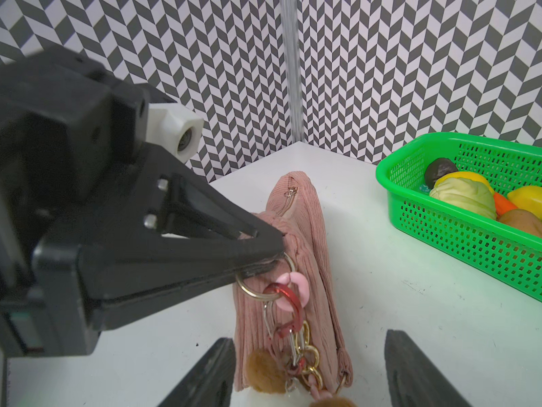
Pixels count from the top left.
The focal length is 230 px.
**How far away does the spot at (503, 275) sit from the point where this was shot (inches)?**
10.3 inches, roughly.

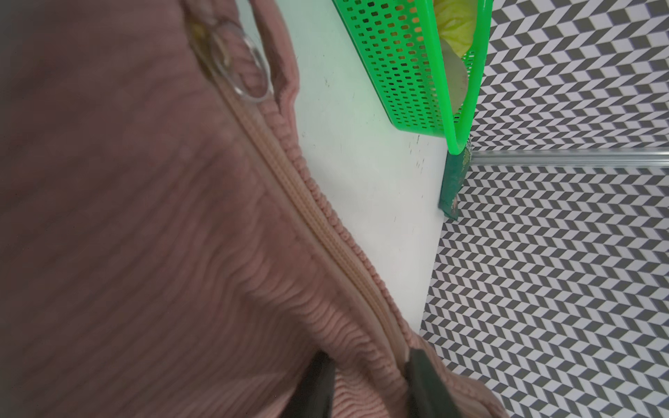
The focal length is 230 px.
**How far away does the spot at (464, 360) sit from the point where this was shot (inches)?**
27.3 inches, roughly.

